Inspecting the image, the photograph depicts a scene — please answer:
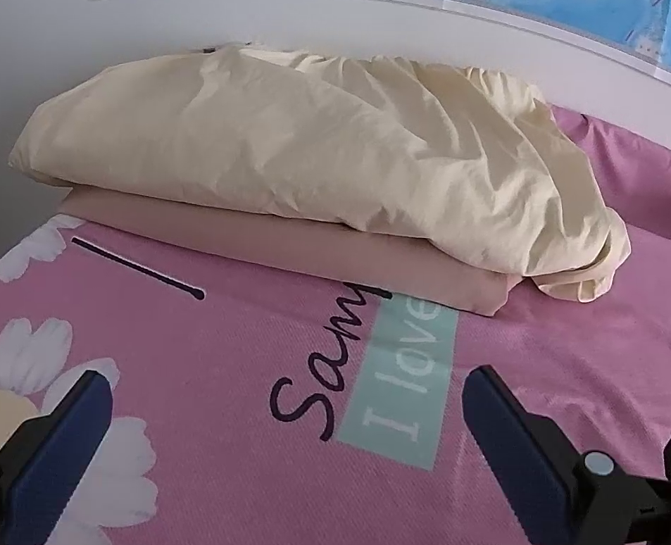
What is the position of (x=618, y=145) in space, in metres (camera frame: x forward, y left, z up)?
(0.378, -0.309, 0.129)

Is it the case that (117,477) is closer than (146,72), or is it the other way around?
(117,477)

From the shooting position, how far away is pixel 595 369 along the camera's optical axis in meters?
0.235

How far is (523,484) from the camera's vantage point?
81 millimetres

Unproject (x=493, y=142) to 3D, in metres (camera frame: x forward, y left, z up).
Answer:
(0.275, -0.111, 0.087)

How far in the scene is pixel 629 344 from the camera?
25.0 cm

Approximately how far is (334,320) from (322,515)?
0.392ft

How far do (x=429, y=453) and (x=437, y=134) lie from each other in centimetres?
19.8

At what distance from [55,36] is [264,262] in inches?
23.39

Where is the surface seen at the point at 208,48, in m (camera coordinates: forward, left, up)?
(0.477, 0.156, 0.284)

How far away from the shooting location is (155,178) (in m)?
0.263

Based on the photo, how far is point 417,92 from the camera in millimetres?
319

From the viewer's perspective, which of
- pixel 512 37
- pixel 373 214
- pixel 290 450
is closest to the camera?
pixel 290 450

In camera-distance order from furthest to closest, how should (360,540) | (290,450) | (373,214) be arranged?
(373,214) → (290,450) → (360,540)

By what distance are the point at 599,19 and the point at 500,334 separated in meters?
0.338

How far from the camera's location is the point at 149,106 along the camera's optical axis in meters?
0.302

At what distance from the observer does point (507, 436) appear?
91 millimetres

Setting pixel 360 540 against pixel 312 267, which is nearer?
pixel 360 540

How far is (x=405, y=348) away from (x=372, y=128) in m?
0.136

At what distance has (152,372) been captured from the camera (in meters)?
0.224

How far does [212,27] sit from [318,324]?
1.350 ft

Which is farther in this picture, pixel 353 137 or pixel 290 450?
pixel 353 137

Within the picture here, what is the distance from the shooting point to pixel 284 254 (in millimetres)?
269
